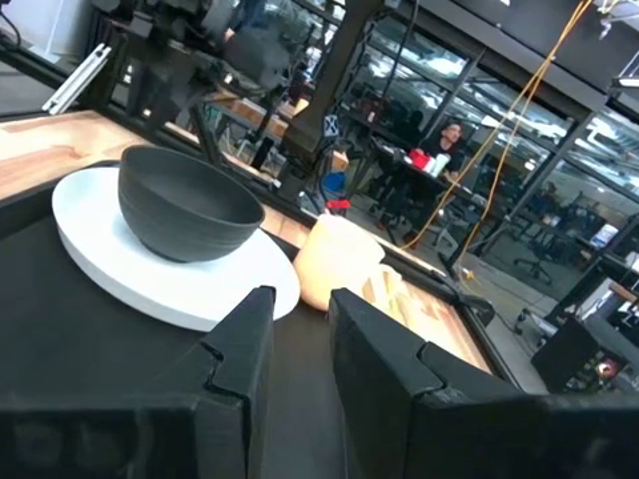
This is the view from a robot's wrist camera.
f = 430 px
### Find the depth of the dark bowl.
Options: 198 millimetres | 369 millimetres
369 millimetres

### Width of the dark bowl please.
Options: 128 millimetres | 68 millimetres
128 millimetres

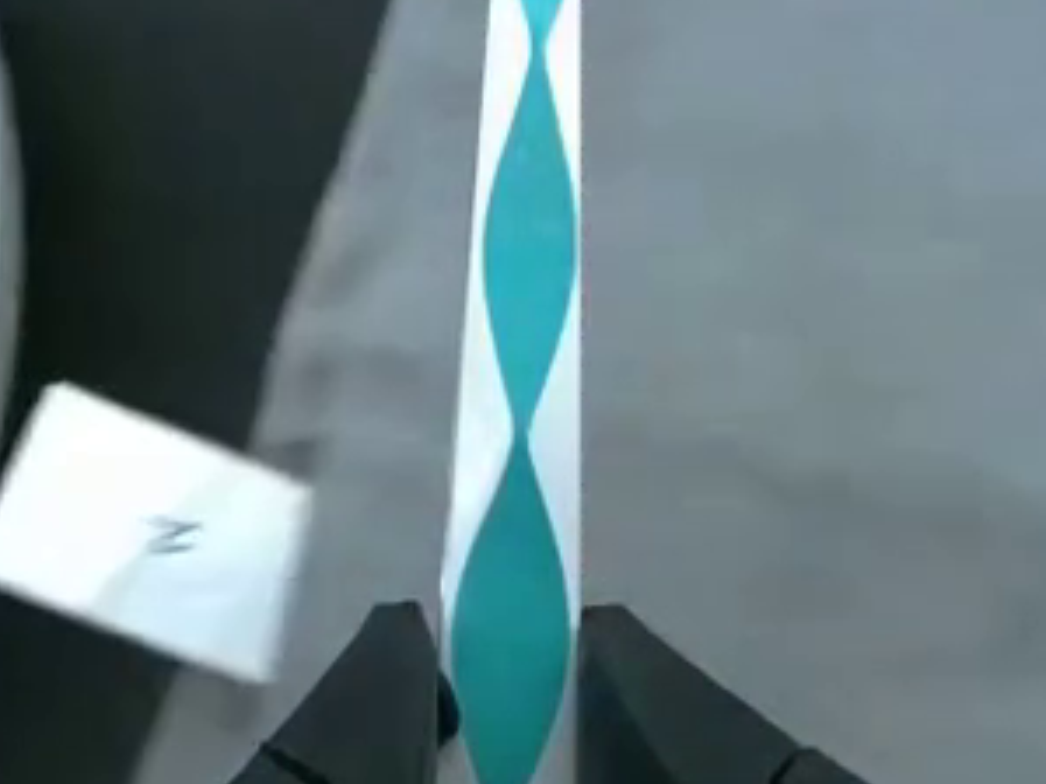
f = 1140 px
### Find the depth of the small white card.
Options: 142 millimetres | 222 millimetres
142 millimetres

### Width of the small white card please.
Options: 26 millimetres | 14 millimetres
26 millimetres

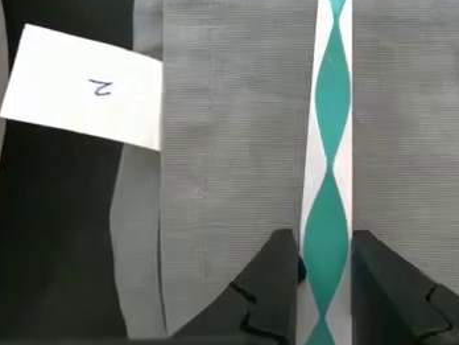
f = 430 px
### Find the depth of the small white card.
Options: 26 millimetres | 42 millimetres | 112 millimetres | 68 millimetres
112 millimetres

